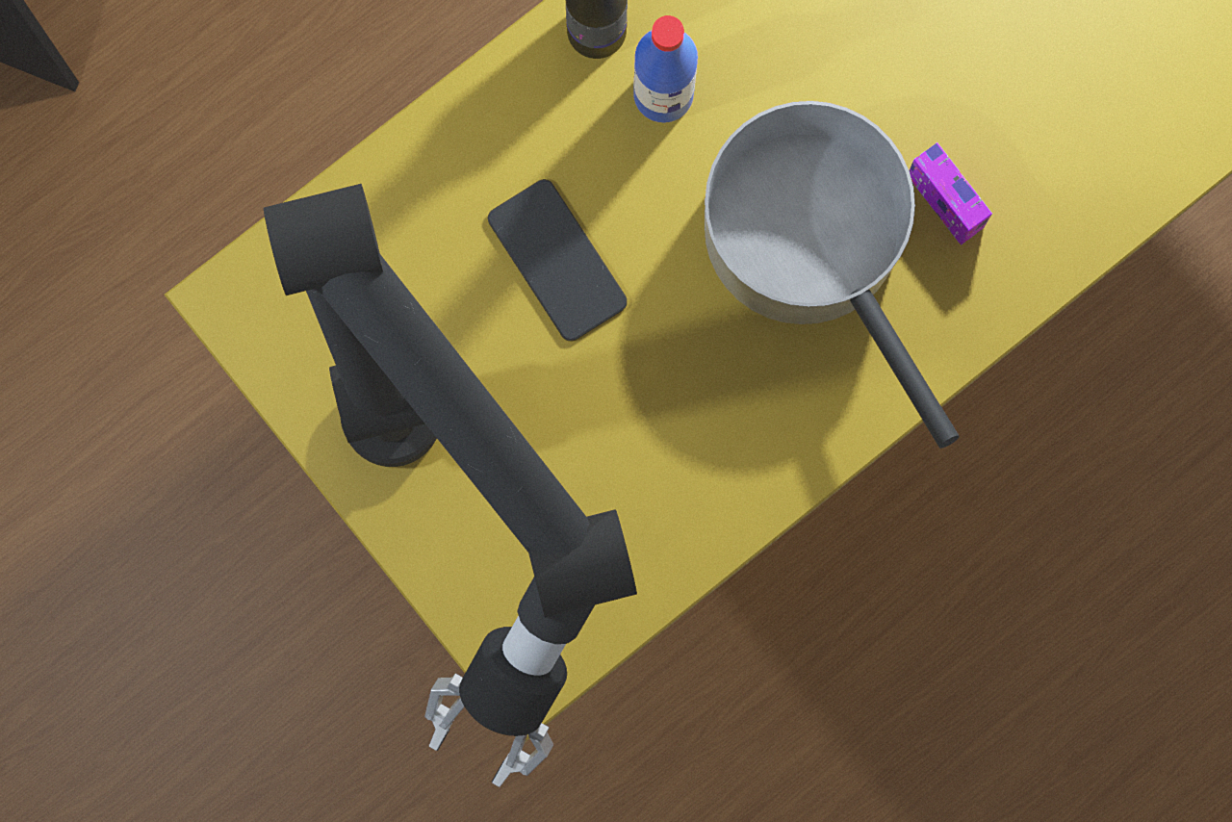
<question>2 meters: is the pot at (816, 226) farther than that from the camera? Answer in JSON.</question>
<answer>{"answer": true}</answer>
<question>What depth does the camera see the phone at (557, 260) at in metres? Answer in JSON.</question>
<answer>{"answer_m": 3.03}</answer>
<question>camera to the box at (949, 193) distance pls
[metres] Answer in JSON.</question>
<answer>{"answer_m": 2.98}</answer>
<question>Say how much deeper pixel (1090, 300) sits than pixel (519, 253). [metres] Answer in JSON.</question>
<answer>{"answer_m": 0.93}</answer>
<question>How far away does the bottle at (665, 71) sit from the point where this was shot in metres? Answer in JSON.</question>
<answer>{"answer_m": 2.90}</answer>
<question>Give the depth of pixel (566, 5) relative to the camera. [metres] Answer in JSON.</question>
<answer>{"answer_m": 2.95}</answer>
